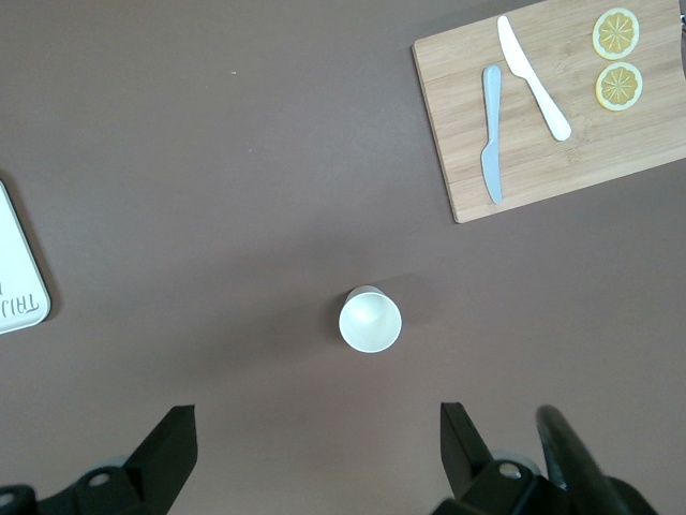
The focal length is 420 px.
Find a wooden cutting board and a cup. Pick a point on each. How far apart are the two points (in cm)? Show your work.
Wooden cutting board: pixel (611, 145), depth ≈ 54.4 cm
Cup: pixel (370, 321), depth ≈ 57.1 cm
Difference across the image ≈ 39.6 cm
Depth difference = 57.1 - 54.4 = 2.7 cm
Total distance = √(difference across the image² + depth difference²) = √(39.6² + 2.7²) = 39.7 cm
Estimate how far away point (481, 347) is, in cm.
60.1
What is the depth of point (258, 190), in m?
0.56
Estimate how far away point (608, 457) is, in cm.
63.5
